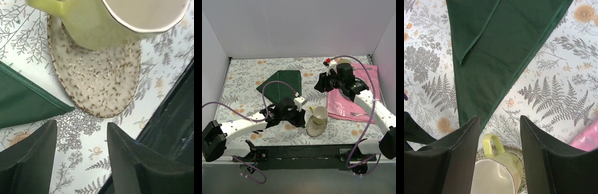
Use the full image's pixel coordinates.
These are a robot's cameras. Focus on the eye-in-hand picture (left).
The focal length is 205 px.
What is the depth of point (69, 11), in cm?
17.0
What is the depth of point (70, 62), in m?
0.236
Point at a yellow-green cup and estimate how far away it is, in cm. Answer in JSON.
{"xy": [128, 6], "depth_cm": 17.3}
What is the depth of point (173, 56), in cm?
29.3
